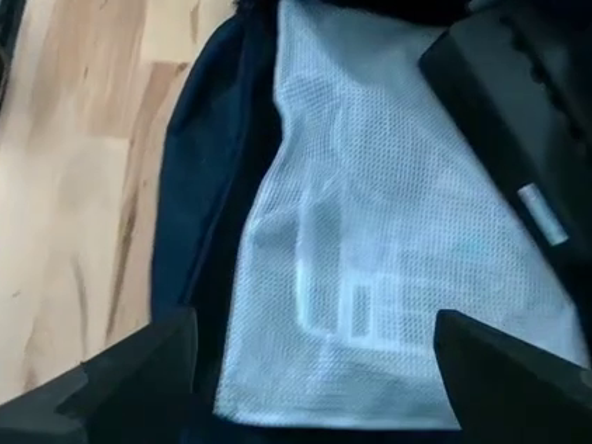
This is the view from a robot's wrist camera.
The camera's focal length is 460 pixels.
Prompt: What is the depth gap between the gripper fingertips and the black block at x=532, y=127, along the approach direction only (mm)? Number only.
Response: 180

Prompt: how far should the hand go to the side and up or down to be in front of the black block at x=532, y=127
Report lengths in mm. Number only. Positive means right and up.
Response: [139, 32]

